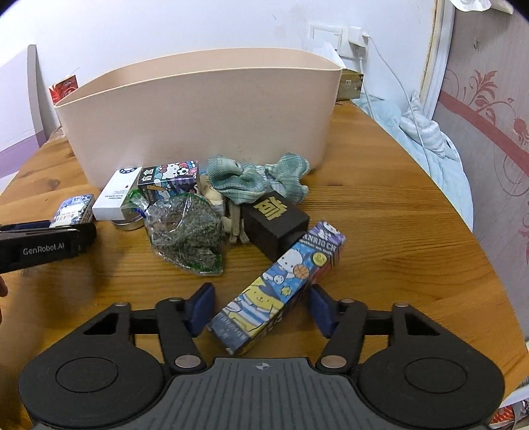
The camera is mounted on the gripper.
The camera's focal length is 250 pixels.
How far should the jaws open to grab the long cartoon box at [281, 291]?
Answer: Somewhere near 24 millimetres.
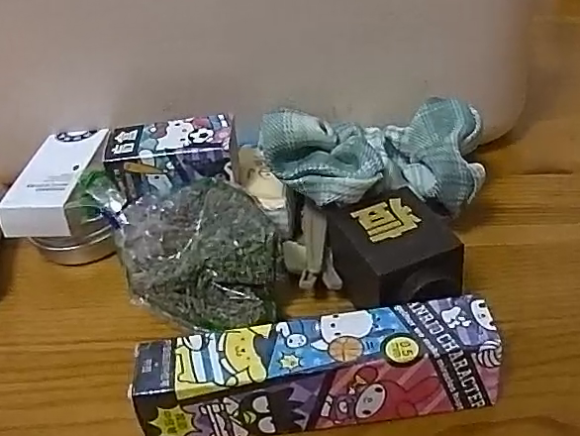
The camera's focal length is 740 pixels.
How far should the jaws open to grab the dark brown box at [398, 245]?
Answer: Somewhere near 43 millimetres.
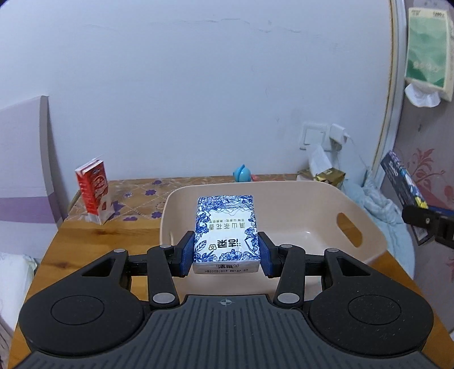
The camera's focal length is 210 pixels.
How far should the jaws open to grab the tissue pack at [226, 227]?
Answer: Somewhere near 41 millimetres.
